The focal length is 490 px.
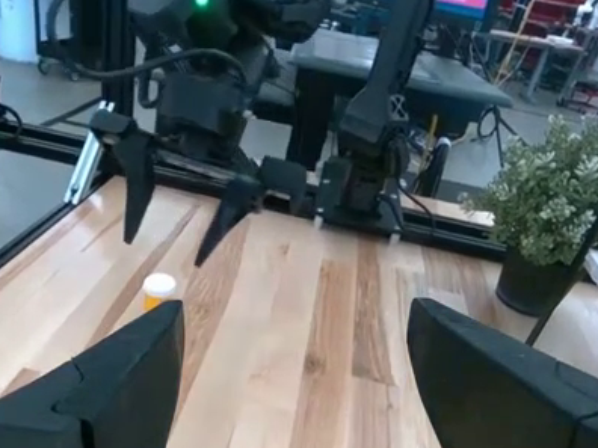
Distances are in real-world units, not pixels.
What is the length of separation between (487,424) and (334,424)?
13.29 inches

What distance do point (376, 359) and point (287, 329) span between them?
0.089m

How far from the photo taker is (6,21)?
3420 mm

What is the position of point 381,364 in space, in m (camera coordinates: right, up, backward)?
(0.076, -0.133, -0.468)

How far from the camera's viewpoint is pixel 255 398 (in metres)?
0.396

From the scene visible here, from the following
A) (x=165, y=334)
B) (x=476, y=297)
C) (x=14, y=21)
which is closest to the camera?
(x=165, y=334)

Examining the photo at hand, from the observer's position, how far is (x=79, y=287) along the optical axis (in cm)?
46.9

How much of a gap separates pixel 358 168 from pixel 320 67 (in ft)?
1.355

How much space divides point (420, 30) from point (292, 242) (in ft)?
0.969

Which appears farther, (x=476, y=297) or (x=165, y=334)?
(x=476, y=297)

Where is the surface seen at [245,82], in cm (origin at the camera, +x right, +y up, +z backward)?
(-4.2, 11.0, -38.0)

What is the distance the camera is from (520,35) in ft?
16.078

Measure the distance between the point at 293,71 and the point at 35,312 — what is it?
91.2 centimetres

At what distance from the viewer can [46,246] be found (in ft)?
1.689

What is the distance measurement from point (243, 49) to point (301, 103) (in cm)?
65.5

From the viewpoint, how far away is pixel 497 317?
0.581m

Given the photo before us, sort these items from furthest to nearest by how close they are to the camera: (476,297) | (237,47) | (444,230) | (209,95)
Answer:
(444,230) → (476,297) → (237,47) → (209,95)

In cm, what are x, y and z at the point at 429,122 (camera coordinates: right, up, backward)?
(28.2, 22.0, -110.8)

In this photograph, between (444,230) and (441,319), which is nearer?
(441,319)

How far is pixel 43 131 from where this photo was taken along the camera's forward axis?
2.430 ft

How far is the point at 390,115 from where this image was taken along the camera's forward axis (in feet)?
2.032

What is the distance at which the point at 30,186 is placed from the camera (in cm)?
228.2

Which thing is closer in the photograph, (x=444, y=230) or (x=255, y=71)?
(x=255, y=71)
